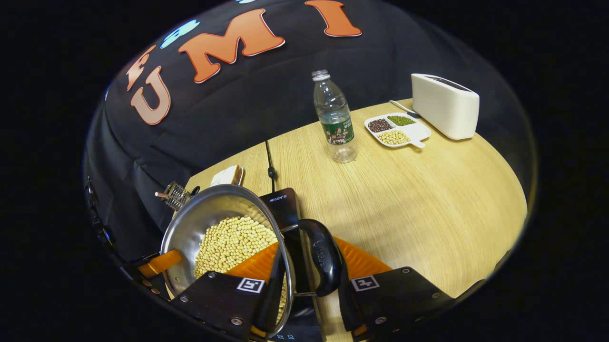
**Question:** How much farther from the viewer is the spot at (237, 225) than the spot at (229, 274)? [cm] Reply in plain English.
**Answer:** The spot at (237, 225) is 13.2 cm farther back.

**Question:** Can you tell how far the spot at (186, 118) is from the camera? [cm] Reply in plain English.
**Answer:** 45.2 cm from the camera.

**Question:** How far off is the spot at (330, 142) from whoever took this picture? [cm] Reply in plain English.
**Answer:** 29.9 cm.

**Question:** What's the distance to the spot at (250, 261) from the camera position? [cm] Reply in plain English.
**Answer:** Somewhere near 9.2 cm.

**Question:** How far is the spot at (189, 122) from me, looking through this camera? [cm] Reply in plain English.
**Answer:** The camera is 47.1 cm from the spot at (189, 122).

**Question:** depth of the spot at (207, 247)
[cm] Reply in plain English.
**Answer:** That's 18.6 cm.

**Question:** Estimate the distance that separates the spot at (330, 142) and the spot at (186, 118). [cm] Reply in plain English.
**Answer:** About 60.4 cm apart.

